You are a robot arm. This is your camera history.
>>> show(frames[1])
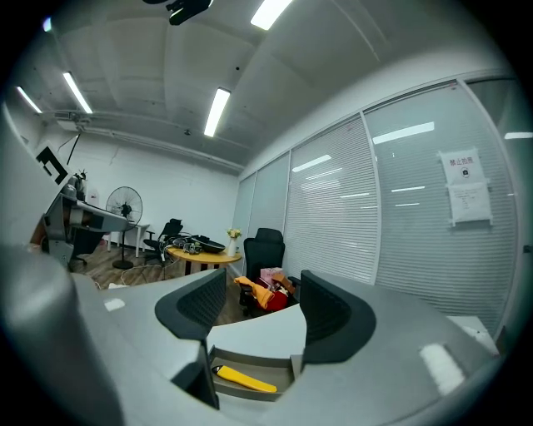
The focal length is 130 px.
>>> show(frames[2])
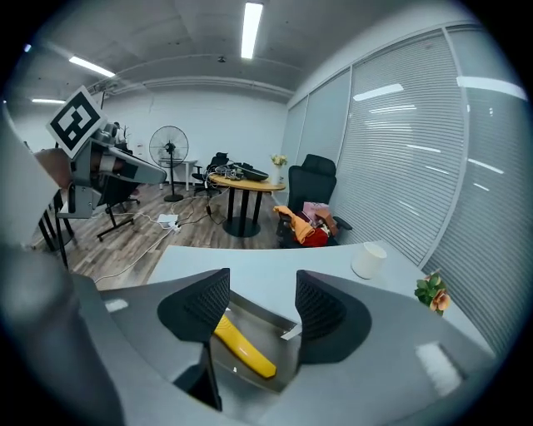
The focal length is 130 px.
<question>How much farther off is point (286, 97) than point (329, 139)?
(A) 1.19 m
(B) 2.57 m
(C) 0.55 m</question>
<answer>(A)</answer>
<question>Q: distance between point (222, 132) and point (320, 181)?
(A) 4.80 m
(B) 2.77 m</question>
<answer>(B)</answer>
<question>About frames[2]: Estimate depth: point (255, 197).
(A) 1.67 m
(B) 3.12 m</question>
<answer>(B)</answer>
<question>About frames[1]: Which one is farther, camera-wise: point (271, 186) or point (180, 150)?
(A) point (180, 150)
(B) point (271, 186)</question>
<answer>(A)</answer>
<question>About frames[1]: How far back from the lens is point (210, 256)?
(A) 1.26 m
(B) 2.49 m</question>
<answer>(A)</answer>
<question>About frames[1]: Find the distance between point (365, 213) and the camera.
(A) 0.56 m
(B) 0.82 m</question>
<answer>(B)</answer>
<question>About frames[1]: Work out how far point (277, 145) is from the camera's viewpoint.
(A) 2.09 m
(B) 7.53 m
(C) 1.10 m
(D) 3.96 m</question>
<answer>(A)</answer>
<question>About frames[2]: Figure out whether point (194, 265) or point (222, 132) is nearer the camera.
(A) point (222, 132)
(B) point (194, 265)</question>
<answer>(B)</answer>
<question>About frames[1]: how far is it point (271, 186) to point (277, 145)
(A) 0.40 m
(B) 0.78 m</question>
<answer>(B)</answer>
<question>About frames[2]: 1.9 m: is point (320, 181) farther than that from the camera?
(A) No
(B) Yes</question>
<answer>(A)</answer>
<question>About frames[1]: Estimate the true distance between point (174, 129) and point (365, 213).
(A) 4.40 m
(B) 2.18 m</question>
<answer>(A)</answer>
